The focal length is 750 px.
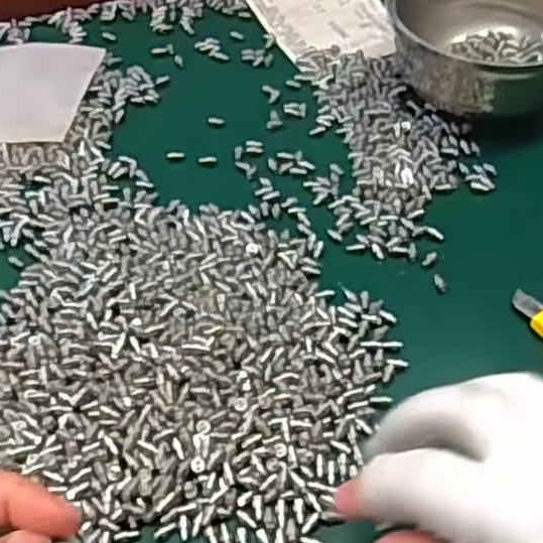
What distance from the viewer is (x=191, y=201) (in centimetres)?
42.6

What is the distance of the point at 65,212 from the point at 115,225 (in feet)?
0.102

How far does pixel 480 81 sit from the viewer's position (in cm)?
43.0

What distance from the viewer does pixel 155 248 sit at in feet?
1.317

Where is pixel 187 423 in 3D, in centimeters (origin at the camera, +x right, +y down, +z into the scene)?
(-3.6, 6.6, 32.5)

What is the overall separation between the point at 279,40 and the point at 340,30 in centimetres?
4.5

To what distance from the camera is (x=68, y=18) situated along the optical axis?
1.833 feet

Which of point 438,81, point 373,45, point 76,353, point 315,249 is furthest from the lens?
point 373,45

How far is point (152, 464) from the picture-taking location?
316mm

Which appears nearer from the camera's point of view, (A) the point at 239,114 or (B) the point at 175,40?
(A) the point at 239,114

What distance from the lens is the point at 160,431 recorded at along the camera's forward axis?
32.3cm

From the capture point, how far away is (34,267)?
1.298 feet

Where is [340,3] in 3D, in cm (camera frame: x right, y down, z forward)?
(5.1, -19.9, 55.6)

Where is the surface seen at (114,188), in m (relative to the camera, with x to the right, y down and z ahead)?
(-0.091, -0.048, 0.436)

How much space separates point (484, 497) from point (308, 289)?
0.598 ft

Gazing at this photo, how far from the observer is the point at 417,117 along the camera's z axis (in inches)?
18.38

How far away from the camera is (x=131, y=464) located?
31.6 centimetres

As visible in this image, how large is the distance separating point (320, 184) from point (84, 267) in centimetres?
14.1

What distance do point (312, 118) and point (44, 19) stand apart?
0.231m

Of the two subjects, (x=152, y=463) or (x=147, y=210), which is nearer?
(x=152, y=463)

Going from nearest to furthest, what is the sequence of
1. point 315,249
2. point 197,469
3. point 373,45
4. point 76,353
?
point 197,469, point 76,353, point 315,249, point 373,45

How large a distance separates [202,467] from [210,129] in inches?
9.14

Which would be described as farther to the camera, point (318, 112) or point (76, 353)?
point (318, 112)
